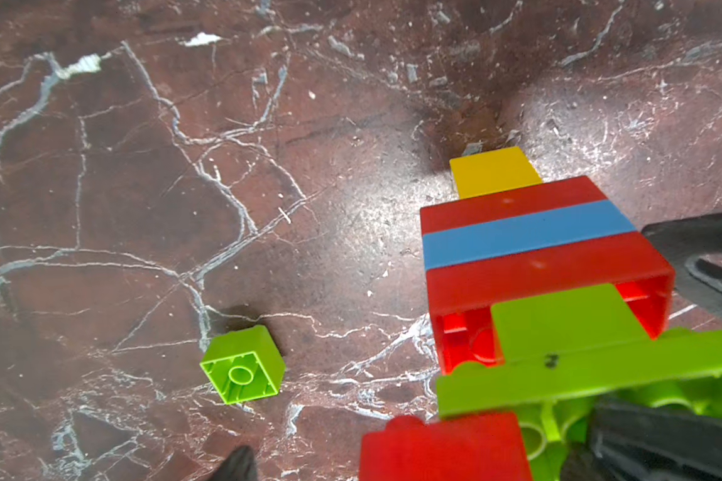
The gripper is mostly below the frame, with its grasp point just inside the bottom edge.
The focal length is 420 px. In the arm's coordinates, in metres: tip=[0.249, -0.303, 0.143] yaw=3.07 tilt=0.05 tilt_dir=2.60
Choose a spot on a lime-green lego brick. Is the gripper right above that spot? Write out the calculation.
Lime-green lego brick: pixel (240, 363)
Going straight down, the gripper lands at: (410, 462)
Offset right in the picture ≈ -0.086 m
Offset up in the picture ≈ -0.080 m, ignoring height (the point only appears above the landing spot because of the viewpoint)
Picture right, in the arm's axes = (cos(yaw), sin(yaw)) = (cos(3.07), sin(3.07)) = (-0.997, 0.072)
Picture up, in the arm's axes = (-sin(yaw), cos(yaw)) = (-0.072, -0.997)
Move = offset right * picture right + offset up * picture up = -0.086 * (-0.997, 0.072) + (-0.080) * (-0.072, -0.997) = (0.092, 0.074) m
Target = tip + move = (0.249, -0.303) + (0.092, 0.074) = (0.341, -0.229) m
Distance to move = sqrt(0.092^2 + 0.074^2) = 0.118 m
Lined up (within 0.02 m)? 0.118 >= 0.02, so no
